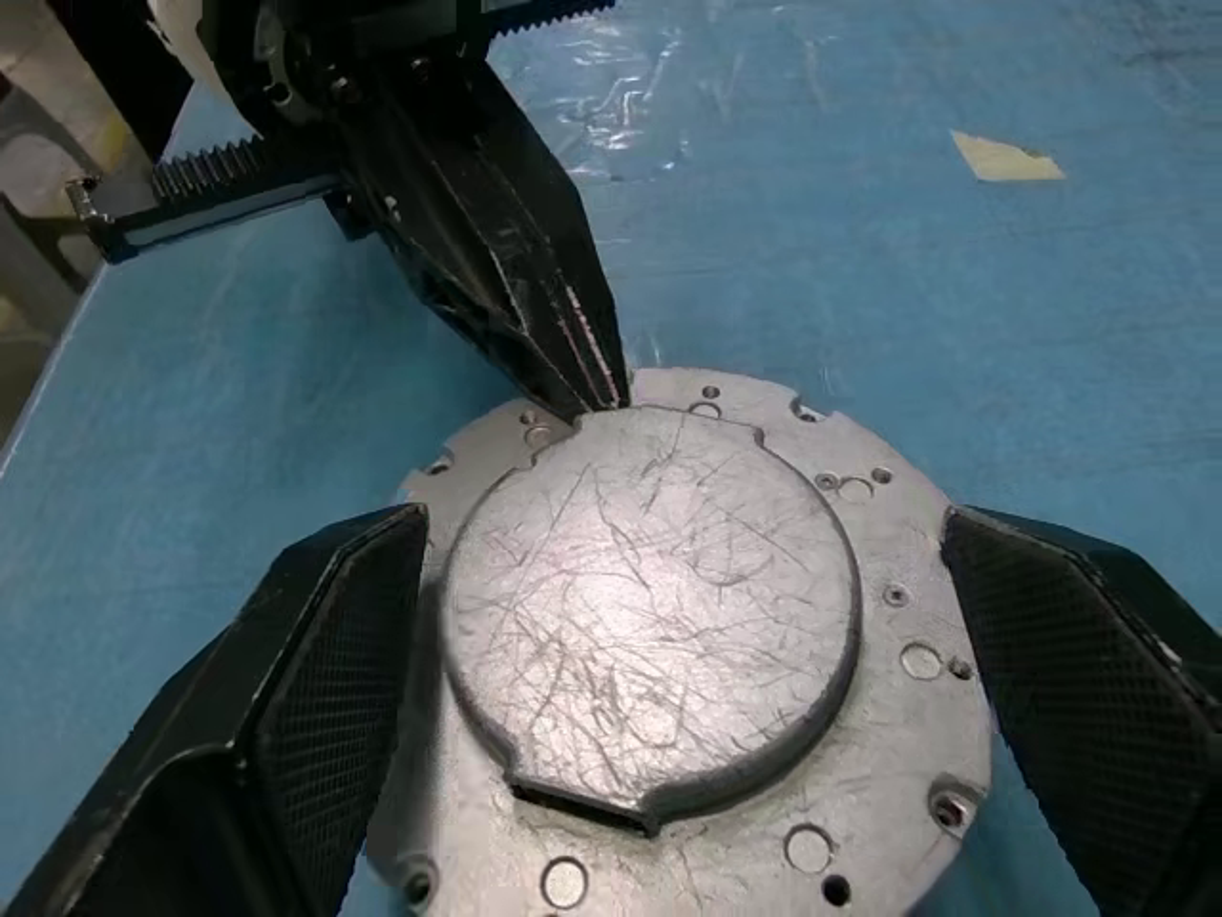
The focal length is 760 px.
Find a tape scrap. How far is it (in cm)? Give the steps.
Location: (1007, 157)
Opposite edges: (959, 152), (1059, 179)
Size in pixels = √((1059 − 959)² + (179 − 152)²) = 104 px
True size ≈ 3.0 cm
Depth = focal length × true size ÷ size in pixels = 760 × 3.0 ÷ 104 = 21.9 cm
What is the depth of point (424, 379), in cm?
19.5
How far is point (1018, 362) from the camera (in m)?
0.182
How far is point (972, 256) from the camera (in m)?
0.207
